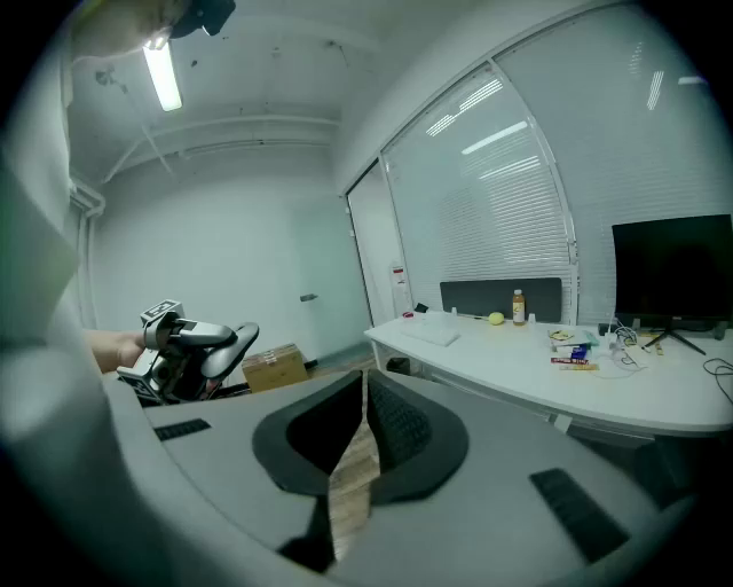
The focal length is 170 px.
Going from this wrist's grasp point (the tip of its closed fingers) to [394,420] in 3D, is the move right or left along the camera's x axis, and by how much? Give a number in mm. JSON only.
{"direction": "right", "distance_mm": 20}

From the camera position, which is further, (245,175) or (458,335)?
(245,175)

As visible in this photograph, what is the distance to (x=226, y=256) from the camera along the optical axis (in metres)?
1.656

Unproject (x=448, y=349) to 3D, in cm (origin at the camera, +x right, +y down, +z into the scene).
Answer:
(37.6, 27.4, 75.6)

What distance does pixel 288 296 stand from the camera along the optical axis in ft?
6.399

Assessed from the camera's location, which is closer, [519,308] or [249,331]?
[249,331]

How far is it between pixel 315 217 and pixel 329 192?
0.418 metres

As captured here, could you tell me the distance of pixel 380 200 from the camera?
6.830ft

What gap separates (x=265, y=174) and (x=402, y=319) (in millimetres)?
2369

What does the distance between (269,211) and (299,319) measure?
1.365 meters

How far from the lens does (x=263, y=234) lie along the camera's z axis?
182.5 cm

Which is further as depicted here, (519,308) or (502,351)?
(519,308)

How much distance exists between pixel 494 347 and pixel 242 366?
2.098 meters

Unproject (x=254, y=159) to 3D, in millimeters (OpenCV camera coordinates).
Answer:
(-1485, -1713, 1708)

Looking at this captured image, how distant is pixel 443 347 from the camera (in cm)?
78.0

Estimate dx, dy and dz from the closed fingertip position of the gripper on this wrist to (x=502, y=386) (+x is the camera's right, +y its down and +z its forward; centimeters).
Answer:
(44.2, 26.0, 33.5)

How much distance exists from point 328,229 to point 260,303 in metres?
1.210

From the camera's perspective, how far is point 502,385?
44.6 cm

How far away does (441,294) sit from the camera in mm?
1199

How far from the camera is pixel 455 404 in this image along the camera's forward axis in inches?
2.56

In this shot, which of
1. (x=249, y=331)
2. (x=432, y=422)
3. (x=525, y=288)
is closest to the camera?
(x=432, y=422)

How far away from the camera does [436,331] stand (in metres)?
0.908

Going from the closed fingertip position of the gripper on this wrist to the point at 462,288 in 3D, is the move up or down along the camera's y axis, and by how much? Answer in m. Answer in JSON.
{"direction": "up", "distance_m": 0.070}

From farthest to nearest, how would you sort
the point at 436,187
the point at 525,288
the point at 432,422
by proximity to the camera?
the point at 436,187, the point at 525,288, the point at 432,422

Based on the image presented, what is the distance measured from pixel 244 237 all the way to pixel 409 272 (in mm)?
1876

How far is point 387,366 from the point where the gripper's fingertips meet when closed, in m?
1.586

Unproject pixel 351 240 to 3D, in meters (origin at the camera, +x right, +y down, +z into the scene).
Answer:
(-0.228, -0.661, 2.202)
